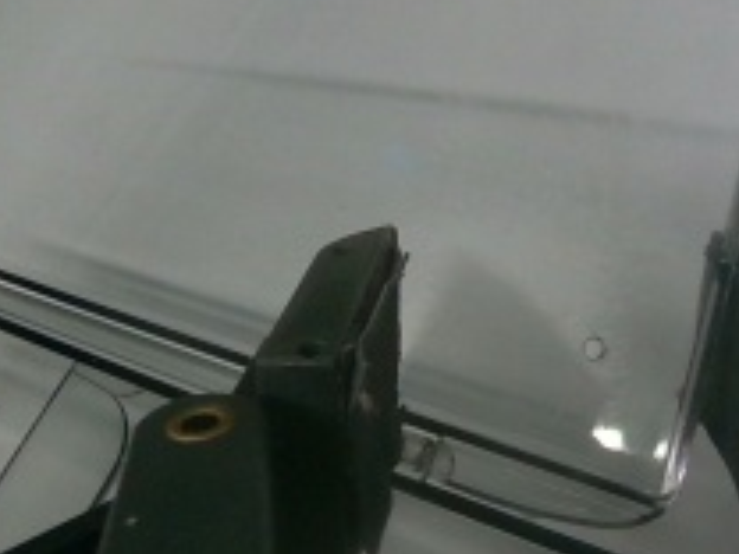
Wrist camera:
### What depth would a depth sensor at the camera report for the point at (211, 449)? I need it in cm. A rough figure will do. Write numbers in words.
seven centimetres

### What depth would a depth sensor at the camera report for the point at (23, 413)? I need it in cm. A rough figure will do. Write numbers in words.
twenty centimetres

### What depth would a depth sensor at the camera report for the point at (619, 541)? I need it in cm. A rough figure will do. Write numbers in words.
eleven centimetres

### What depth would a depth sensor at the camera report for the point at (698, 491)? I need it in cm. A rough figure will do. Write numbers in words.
eleven centimetres

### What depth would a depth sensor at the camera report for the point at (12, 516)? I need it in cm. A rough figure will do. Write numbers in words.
eighteen centimetres

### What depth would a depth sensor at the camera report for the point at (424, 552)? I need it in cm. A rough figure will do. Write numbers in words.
fourteen centimetres

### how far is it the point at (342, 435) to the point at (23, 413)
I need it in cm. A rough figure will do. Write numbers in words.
fifteen centimetres

